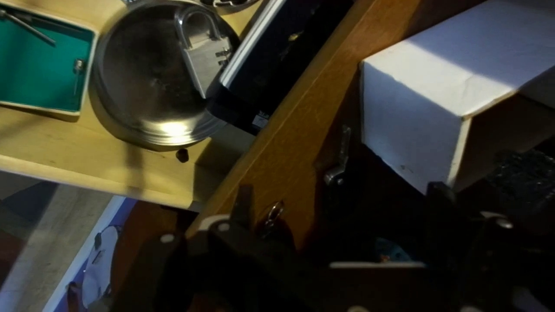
Say which is more distant from the camera: point (x=28, y=159) or point (x=26, y=215).
Point (x=26, y=215)

At what distance from the camera does point (x=284, y=180) appear?
26.5 centimetres

At which pixel can you see the white box, and how far away, in cm?
(x=411, y=117), 20.5 centimetres

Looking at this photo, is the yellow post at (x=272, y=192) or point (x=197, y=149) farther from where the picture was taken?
Not in this picture

